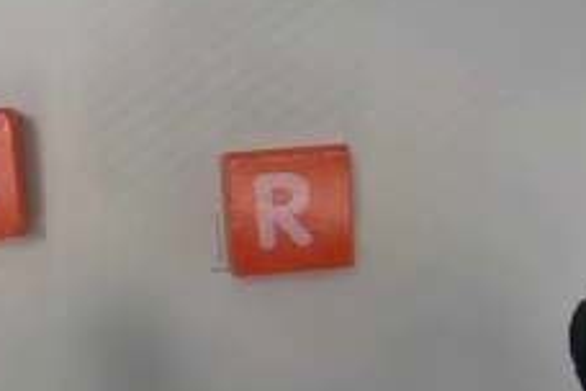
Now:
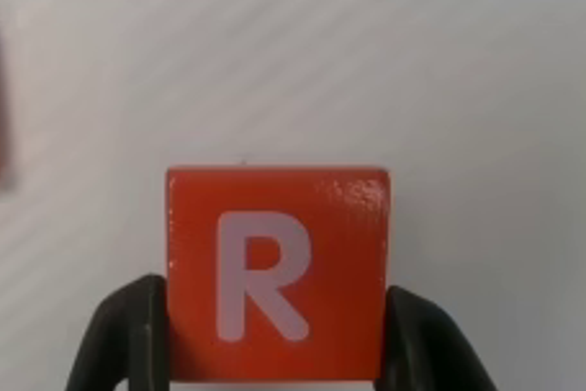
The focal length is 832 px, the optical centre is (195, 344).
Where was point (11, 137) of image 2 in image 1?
[43, 199]
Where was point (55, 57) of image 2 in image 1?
[77, 142]
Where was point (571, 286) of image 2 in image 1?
[455, 307]
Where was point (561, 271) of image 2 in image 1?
[447, 295]
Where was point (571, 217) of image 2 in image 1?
[452, 256]
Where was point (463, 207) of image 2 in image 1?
[374, 249]
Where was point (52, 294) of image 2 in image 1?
[72, 316]
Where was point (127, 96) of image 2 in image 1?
[129, 170]
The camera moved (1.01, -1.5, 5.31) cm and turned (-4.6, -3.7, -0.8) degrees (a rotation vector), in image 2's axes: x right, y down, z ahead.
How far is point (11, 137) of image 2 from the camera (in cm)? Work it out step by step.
In image 1: (43, 199)
Lens distortion: small
With the camera's turn undone = (43, 199) rotated by (4.6, 3.7, 0.8) degrees = (98, 129)
Parallax in x = 98 - 11 = 87 px
Pixels from centre = 98 - 195 = -97 px
Depth = (focal length * move right - pixels from centre * move ahead) / parallax = (832 * 1.01 - (-97) * 5.31) / 87 = (840.32 - (-515.07)) / 87 = 1355.39 / 87 = 15.6 cm
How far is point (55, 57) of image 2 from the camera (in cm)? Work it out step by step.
In image 1: (77, 142)
Lens distortion: small
With the camera's turn undone = (77, 142) rotated by (4.6, 3.7, 0.8) degrees = (133, 70)
Parallax in x = 133 - 55 = 78 px
Pixels from centre = 133 - 195 = -62 px
Depth = (focal length * move right - pixels from centre * move ahead) / parallax = (832 * 1.01 - (-62) * 5.31) / 78 = (840.32 - (-329.22)) / 78 = 1169.54 / 78 = 15.0 cm
